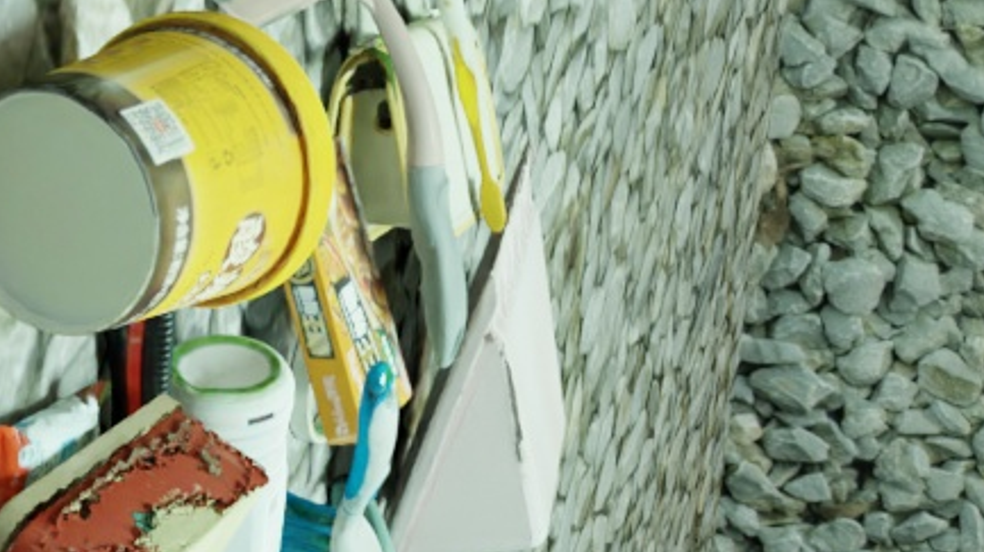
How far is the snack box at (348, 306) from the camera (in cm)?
112.1
